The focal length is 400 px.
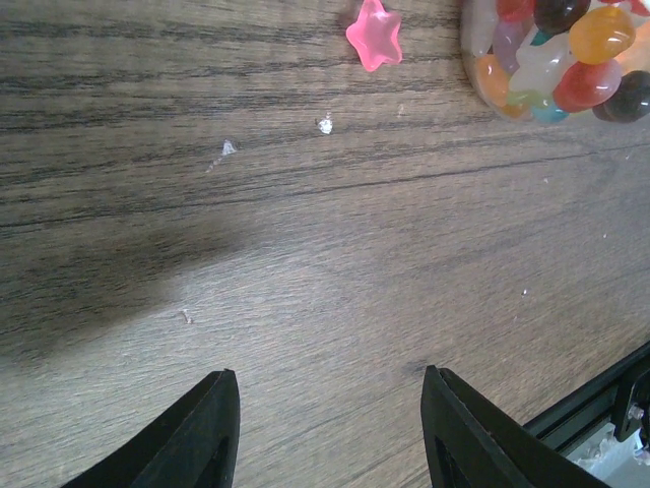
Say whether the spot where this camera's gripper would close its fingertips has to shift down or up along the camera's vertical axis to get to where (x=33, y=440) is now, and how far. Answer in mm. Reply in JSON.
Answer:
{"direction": "down", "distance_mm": 19}

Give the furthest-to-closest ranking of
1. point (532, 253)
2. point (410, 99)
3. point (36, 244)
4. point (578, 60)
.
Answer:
point (532, 253), point (410, 99), point (578, 60), point (36, 244)

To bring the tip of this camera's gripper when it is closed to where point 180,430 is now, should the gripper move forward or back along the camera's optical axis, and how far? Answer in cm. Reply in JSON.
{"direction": "back", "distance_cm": 3.2}

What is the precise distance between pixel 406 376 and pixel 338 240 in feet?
0.270

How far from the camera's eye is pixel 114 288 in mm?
109

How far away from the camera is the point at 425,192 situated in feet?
0.526

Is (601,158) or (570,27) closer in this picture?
(570,27)

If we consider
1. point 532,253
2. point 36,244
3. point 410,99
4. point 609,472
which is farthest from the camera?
point 609,472

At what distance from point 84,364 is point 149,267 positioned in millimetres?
32

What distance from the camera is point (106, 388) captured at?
11.5 cm

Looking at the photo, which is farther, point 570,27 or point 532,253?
point 532,253

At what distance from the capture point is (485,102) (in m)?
0.155

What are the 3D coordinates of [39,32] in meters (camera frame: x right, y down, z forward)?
(-0.064, -0.048, 0.087)

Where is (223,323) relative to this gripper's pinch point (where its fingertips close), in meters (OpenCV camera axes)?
(-0.035, -0.010, 0.035)

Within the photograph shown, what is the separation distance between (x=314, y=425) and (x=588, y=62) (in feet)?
0.527

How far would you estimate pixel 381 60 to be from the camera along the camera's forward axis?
126 mm

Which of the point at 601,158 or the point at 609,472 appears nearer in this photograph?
the point at 601,158

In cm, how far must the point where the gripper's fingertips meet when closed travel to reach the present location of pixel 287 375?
5.8

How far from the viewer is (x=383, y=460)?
0.636 ft

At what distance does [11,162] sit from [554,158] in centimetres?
21.9

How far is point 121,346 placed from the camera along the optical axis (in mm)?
114

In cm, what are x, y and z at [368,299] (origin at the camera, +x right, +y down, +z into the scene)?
(1.6, 2.1, 16.0)

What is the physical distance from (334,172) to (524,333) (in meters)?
0.167

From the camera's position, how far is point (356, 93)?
5.21 inches

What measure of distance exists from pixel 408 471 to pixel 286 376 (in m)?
0.108

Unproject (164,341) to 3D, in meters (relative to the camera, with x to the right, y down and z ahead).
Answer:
(-0.050, 0.028, 0.121)

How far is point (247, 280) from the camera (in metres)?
0.130
